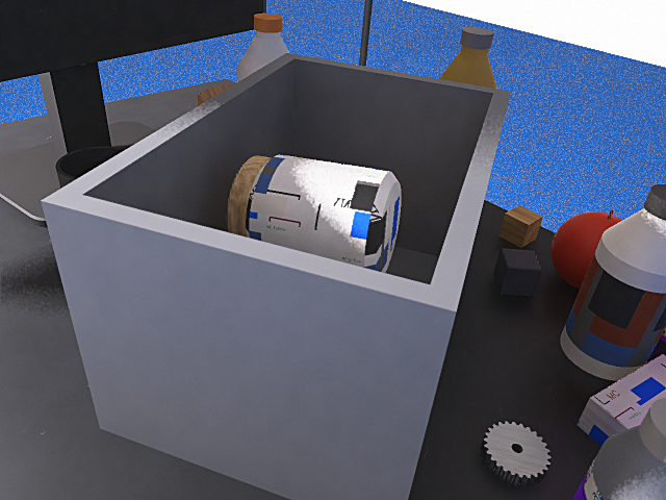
If you measured from the camera, how much farther would the cube near (517, 272) be than the gear near (515, 454)? Measure in metres. Leave out the unit. -> 0.138
Need depth of the jar near (317, 208) from the camera. Measure in metres. Leave out the unit. -> 0.359
Pixel (202, 10) is it farther from camera than the block near (520, 226)? True or false? -> true
In the actual world, the cube near (517, 272) is how far from the jar near (317, 208)? Measure in metres. Leave out the unit. -> 0.225
If you stretched a string from the block near (520, 226) straight to the gear near (515, 454), how long would it be? Measure in metres. Leave out the unit. -> 0.274
